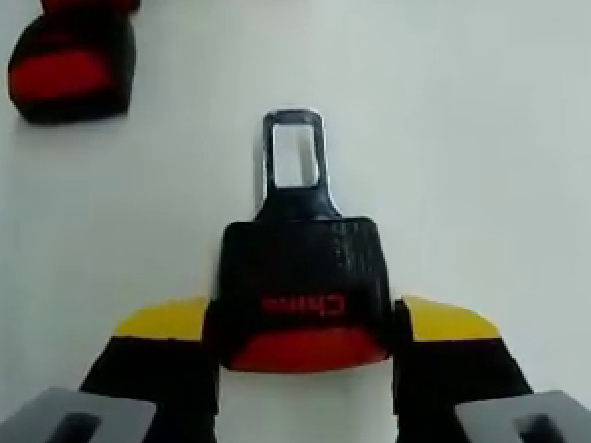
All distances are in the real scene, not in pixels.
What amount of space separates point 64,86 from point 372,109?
0.421 feet

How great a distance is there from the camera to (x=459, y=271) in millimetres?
154

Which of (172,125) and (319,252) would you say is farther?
(172,125)

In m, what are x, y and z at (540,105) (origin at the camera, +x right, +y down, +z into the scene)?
(0.125, -0.052, 0.180)

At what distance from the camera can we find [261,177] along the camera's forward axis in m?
0.161

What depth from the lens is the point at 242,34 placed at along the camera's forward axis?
181mm

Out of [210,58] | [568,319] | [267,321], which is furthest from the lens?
[210,58]

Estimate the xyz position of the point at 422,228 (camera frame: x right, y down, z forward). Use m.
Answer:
(0.049, 0.004, 0.159)

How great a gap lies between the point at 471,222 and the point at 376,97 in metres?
0.068

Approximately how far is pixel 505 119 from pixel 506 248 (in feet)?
0.205

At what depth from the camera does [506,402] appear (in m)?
0.070

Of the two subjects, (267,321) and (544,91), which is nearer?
(267,321)

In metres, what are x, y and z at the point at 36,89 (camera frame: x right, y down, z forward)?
(-0.102, -0.046, 0.136)

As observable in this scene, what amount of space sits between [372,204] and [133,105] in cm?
10.9

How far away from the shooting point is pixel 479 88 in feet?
0.592

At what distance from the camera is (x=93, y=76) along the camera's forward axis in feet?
0.456

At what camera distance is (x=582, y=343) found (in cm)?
14.6

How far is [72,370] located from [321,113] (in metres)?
0.144

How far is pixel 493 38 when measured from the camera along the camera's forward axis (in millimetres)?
192

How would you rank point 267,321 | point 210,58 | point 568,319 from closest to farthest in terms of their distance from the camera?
point 267,321 → point 568,319 → point 210,58

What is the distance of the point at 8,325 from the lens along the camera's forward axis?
0.444ft

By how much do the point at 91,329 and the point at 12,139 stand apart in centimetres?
9.4

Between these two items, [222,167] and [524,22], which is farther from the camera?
[524,22]
